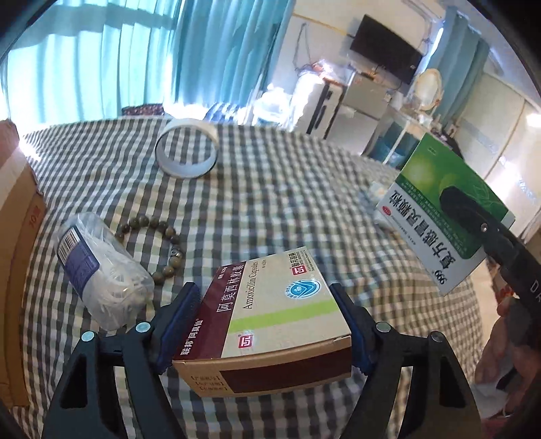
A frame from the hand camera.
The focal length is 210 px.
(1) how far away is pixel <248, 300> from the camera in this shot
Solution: 10.7 cm.
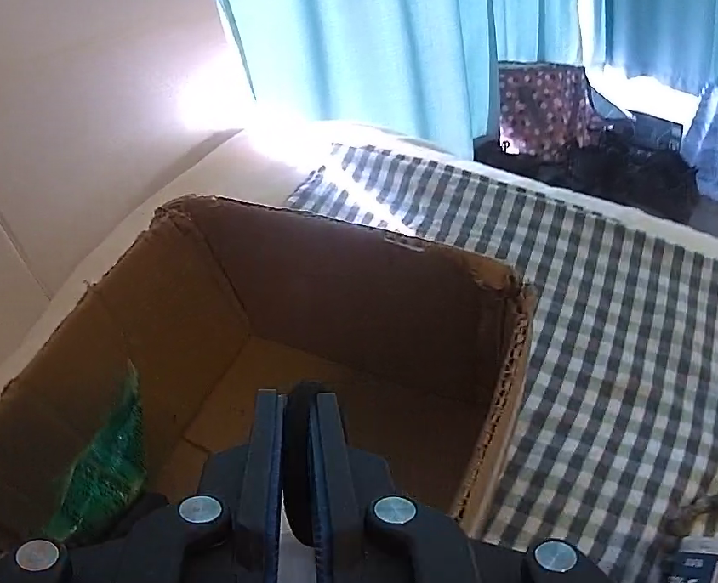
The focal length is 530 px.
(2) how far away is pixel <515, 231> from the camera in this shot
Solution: 42.2 cm.
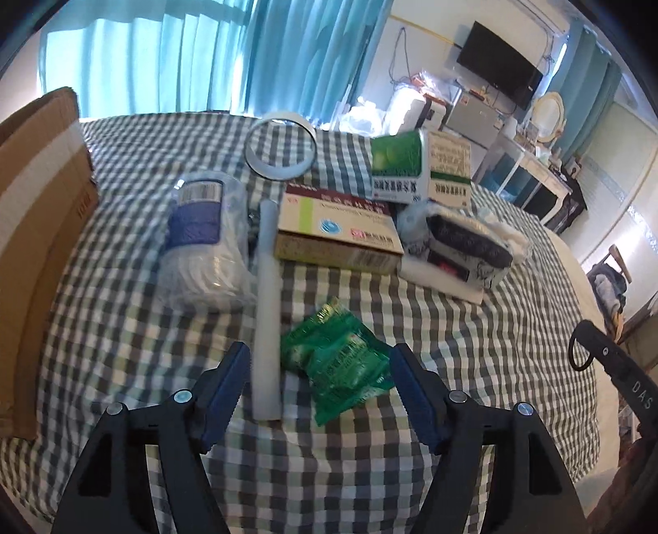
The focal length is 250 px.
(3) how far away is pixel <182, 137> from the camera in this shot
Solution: 31.5 cm.
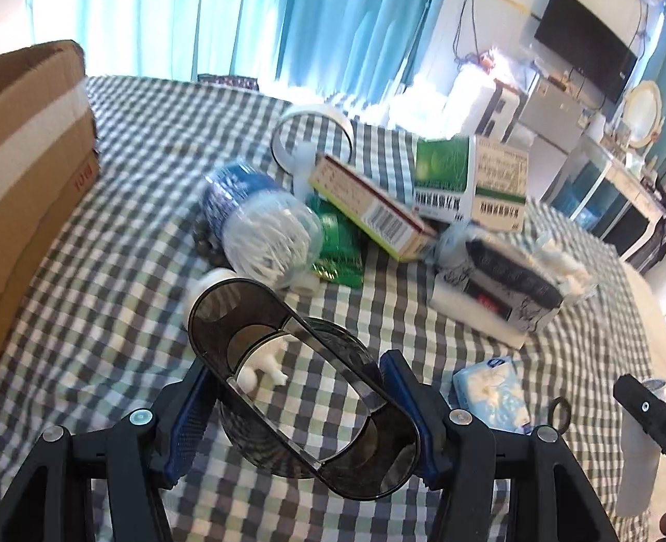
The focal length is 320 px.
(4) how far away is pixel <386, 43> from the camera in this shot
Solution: 151.7 cm.
